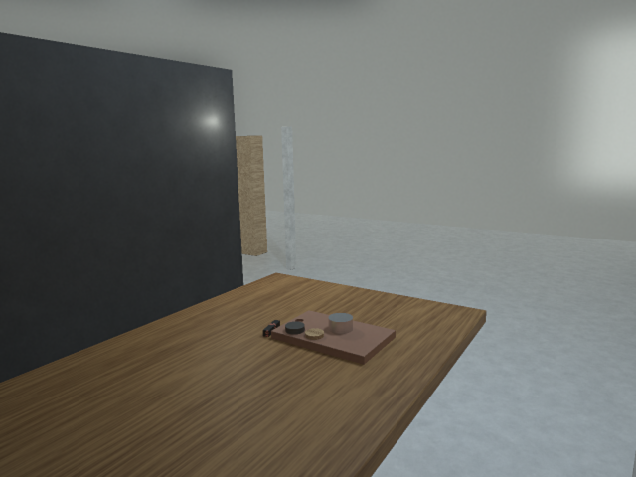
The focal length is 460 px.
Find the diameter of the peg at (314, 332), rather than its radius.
35 millimeters.
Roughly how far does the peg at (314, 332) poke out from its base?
7 millimeters.
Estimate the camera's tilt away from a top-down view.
78 deg.
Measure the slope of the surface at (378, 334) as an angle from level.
0 deg.
